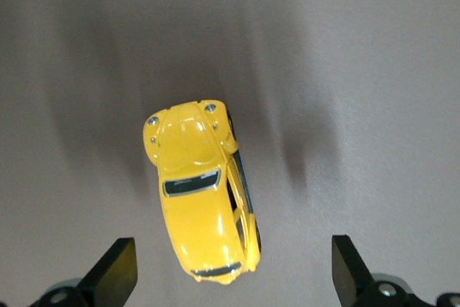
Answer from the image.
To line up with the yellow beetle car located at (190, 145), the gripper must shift left.
